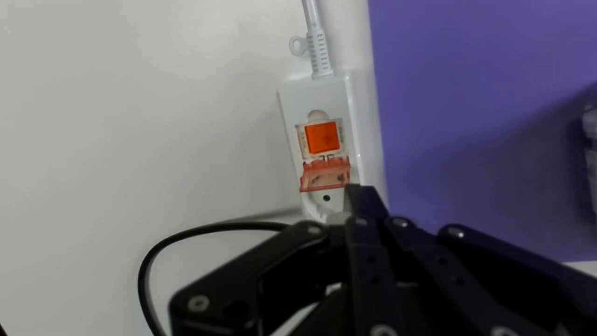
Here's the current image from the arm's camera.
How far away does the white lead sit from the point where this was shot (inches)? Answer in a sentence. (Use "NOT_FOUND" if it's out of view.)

The image puts the white lead at a depth of 9.2 in.

